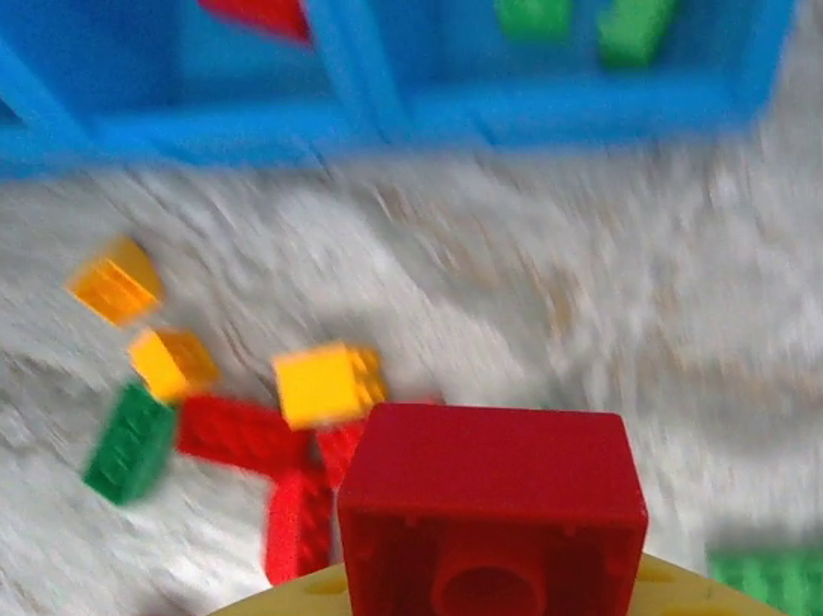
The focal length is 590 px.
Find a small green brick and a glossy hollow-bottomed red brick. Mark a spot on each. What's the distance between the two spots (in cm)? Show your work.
Small green brick: at (128, 463), depth ≈ 31.3 cm
Glossy hollow-bottomed red brick: at (493, 523), depth ≈ 5.7 cm
Gap in the image plane ≈ 19.2 cm
Depth gap = 31.3 - 5.7 = 25.6 cm
Straight-line distance = √(gap in the image plane² + depth gap²) = √(19.2² + 25.6²) = 32.0 cm
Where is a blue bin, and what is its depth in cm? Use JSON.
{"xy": [101, 82], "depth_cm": 27.5}
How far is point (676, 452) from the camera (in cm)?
27.7
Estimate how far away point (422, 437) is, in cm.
6.4
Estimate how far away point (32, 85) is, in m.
0.25
